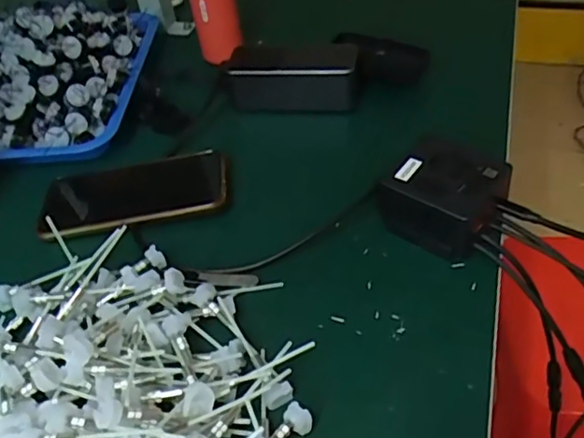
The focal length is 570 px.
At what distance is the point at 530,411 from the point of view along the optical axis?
65.7 cm

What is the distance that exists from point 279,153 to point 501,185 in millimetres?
227

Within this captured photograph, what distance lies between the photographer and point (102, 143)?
1.833 ft

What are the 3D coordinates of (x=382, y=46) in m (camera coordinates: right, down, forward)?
(0.100, -0.190, 0.626)

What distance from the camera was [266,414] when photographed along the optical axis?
13.96 inches

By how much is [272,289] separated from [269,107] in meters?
0.236

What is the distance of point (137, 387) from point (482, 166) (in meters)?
0.289

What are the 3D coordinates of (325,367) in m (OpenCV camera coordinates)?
(0.022, 0.098, 0.377)

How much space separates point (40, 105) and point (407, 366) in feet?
1.398

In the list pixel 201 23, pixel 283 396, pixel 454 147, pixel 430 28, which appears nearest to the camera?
pixel 283 396

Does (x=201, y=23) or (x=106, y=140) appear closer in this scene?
(x=106, y=140)

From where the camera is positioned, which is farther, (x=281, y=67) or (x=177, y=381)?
(x=281, y=67)

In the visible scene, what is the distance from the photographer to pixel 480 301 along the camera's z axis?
40.4 centimetres

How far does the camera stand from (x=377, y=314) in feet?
1.325

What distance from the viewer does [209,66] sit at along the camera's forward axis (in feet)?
2.174

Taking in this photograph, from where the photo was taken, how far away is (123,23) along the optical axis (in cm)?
67.9

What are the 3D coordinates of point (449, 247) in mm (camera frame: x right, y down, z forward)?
(117, 21, 420)

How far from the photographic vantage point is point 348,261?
44.3 centimetres

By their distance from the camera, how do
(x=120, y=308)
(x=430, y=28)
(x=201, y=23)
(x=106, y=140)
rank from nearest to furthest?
(x=120, y=308) < (x=106, y=140) < (x=201, y=23) < (x=430, y=28)

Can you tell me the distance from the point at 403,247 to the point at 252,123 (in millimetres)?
227

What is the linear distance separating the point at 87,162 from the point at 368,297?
1.029 feet

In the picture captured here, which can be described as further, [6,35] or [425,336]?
[6,35]

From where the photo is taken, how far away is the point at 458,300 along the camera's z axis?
40.8cm
